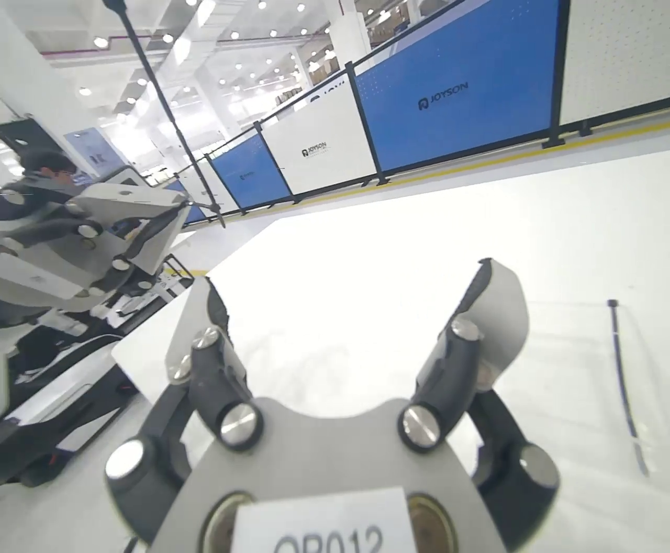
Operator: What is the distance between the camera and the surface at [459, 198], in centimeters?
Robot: Approximately 45.5 cm.
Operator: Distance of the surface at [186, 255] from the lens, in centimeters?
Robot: Somewhere near 321.9 cm.
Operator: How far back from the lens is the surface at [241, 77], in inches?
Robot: Approximately 244.5 in.
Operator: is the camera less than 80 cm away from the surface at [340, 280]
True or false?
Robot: True.
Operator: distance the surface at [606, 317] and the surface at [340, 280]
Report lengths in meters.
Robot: It's about 0.297 m.
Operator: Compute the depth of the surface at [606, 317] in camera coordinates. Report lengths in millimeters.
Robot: Somewhere near 199 mm.
